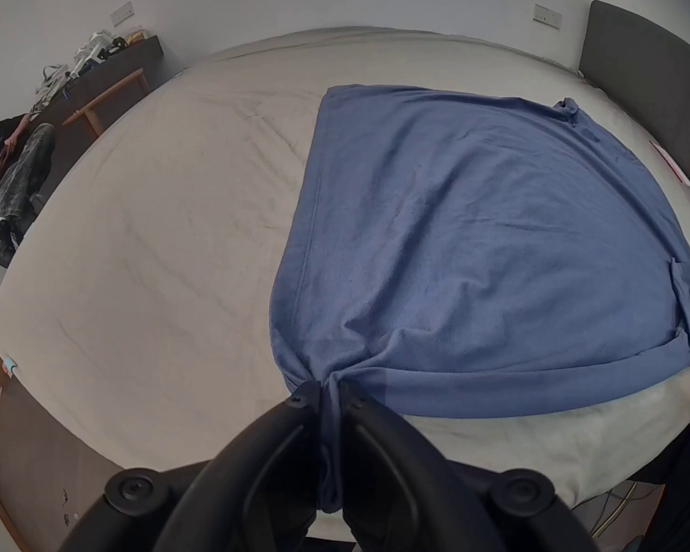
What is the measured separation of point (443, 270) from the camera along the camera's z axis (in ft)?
0.620

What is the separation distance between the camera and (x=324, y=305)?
0.591ft

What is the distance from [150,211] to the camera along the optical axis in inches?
10.58

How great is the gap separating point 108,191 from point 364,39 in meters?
0.943

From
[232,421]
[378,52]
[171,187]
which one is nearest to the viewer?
[232,421]

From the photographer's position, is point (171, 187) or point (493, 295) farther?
point (171, 187)

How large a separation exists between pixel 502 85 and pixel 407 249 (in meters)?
0.589

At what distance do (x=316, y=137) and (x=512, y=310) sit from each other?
297mm

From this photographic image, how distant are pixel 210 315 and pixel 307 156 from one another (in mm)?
210

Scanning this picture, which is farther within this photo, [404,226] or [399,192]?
[399,192]

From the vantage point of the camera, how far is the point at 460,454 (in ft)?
0.421

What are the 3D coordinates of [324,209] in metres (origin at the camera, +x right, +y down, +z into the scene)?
(-0.019, -0.062, 0.239)

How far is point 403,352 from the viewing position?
0.151 metres

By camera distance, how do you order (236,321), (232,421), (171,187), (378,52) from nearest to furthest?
1. (232,421)
2. (236,321)
3. (171,187)
4. (378,52)

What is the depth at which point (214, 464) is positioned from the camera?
0.170ft

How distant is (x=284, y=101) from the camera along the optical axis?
15.50 inches

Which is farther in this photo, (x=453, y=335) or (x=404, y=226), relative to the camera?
(x=404, y=226)

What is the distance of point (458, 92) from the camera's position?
38.4 centimetres

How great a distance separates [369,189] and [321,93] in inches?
11.57

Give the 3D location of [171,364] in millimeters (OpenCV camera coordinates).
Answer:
(-139, 74, 175)

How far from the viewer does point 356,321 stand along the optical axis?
168 millimetres

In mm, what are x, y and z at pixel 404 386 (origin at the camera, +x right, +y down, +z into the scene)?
(35, 63, 140)

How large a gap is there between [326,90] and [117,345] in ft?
1.640
